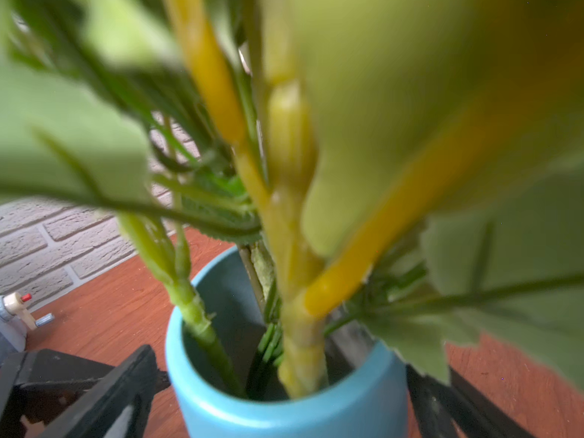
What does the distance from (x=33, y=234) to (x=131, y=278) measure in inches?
7.90

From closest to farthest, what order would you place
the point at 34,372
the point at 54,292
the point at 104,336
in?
the point at 34,372 → the point at 104,336 → the point at 54,292

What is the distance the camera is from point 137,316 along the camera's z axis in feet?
1.181

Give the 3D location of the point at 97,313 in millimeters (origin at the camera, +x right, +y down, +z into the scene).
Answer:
(-298, 135, 374)

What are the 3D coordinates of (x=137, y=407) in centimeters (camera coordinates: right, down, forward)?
(-4.8, 5.4, 7.6)

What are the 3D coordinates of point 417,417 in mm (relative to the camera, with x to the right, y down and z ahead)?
(45, 67, 93)

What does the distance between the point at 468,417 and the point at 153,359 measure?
0.097 metres

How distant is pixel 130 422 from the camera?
75 mm

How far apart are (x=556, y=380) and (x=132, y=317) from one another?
19.17 inches

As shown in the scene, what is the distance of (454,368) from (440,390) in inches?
8.92

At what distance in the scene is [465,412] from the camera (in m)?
0.071

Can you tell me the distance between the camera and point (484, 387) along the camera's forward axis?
0.784 feet

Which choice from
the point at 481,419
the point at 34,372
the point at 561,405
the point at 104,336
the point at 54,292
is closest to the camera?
the point at 481,419

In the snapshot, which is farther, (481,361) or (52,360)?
(481,361)

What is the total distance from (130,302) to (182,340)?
0.366 metres

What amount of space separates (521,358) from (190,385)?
0.319 m

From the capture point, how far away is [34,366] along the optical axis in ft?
0.532

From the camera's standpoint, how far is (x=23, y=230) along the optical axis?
42.7cm

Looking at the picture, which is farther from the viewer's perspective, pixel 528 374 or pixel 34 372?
pixel 528 374

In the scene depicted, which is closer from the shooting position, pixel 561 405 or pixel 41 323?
pixel 561 405

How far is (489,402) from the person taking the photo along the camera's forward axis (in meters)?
0.070

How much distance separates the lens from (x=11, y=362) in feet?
0.527

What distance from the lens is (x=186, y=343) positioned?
9.7 cm
